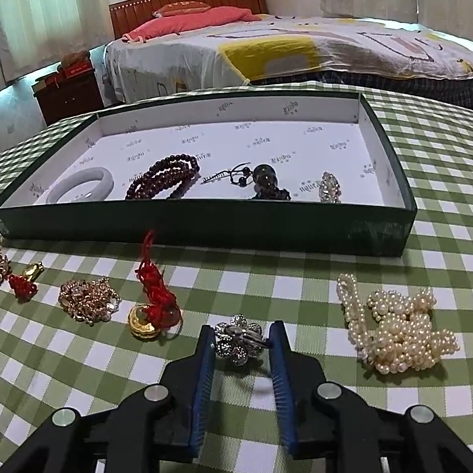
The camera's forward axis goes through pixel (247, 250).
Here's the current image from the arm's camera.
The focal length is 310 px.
Question: where is the silver flower brooch relative to the camera? answer as x, y, z in mm, using x right, y down, z forward.
Answer: (0, 33, 122)

Question: where is the red knot charm relative to the camera? answer as x, y, z in mm, using x right, y down, z forward.
Answer: (-43, 21, 150)

